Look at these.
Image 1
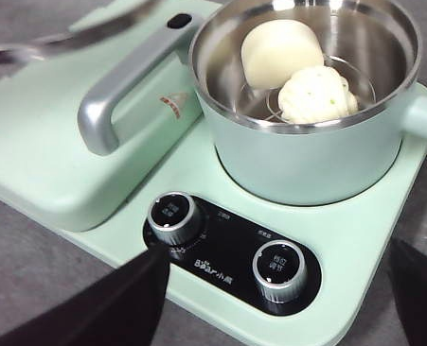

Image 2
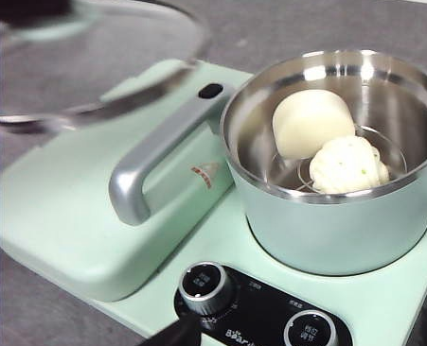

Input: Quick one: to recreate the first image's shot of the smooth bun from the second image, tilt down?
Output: yes
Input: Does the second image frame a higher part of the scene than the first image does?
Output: yes
